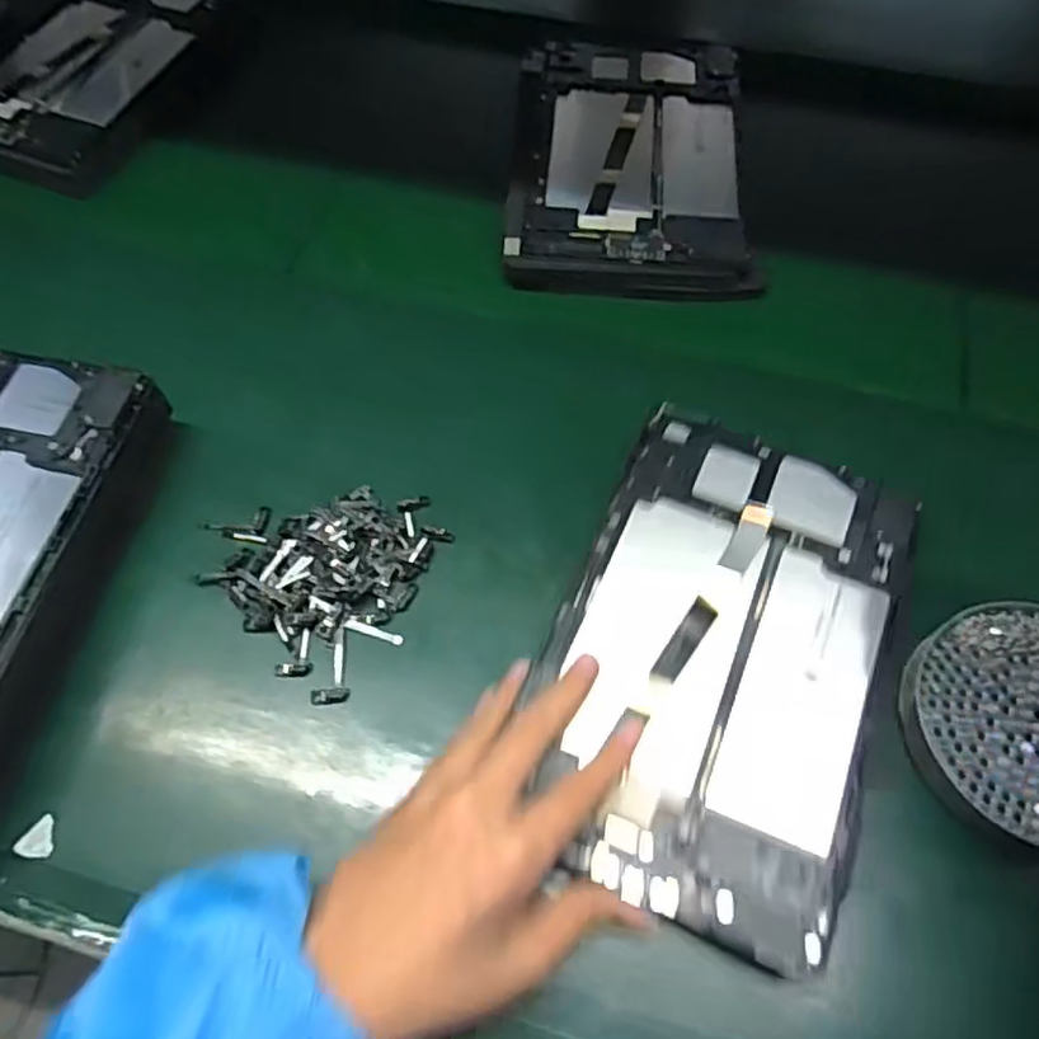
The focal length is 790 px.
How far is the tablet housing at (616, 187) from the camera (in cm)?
57.2
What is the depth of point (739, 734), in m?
0.37
